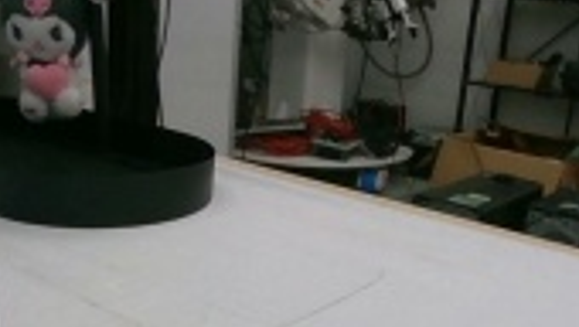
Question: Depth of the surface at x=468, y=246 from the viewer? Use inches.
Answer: 16.8 in

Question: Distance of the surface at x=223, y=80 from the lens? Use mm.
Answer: 2651 mm

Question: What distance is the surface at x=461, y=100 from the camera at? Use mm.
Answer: 3242 mm

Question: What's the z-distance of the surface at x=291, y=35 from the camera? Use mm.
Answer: 3165 mm

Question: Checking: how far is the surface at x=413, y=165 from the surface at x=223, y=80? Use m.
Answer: 1.088 m

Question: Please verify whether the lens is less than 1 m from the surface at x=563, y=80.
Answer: No

